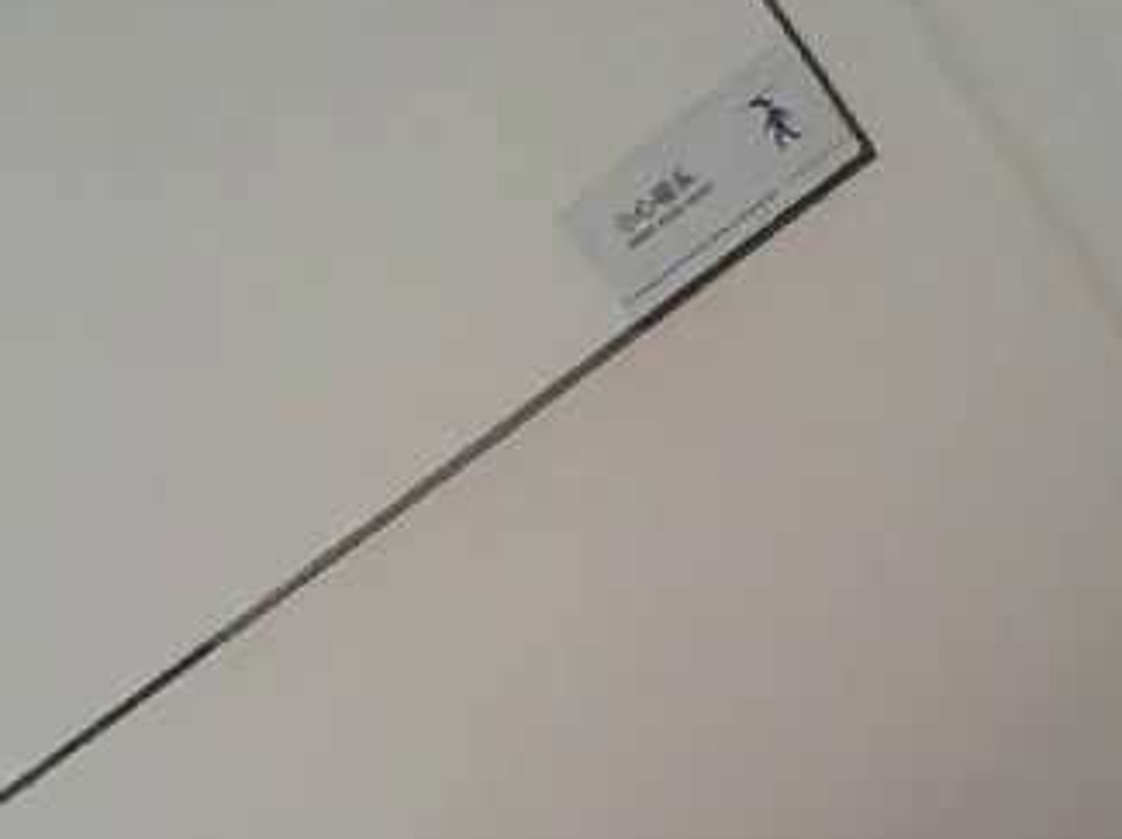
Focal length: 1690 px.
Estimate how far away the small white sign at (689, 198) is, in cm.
86.2
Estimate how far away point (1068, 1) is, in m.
0.862
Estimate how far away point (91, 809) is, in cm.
98.6
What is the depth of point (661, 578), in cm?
96.0
